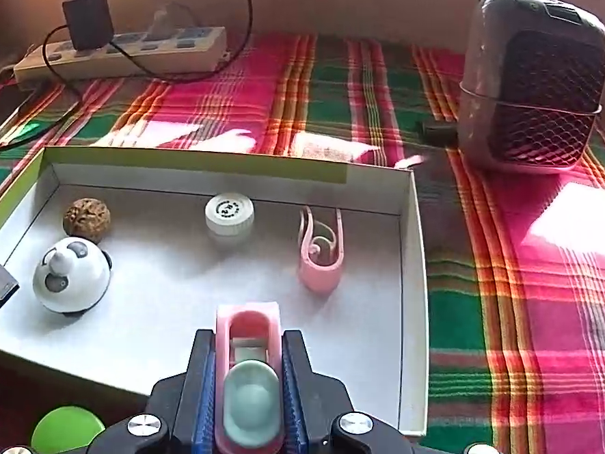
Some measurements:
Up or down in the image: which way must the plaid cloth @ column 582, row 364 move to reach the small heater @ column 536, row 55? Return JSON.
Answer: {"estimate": "up"}
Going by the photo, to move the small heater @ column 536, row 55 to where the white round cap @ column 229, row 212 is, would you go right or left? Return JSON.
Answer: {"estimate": "left"}
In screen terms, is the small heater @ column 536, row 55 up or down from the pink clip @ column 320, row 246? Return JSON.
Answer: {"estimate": "up"}
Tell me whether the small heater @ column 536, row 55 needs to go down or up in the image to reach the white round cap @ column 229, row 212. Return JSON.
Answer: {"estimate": "down"}
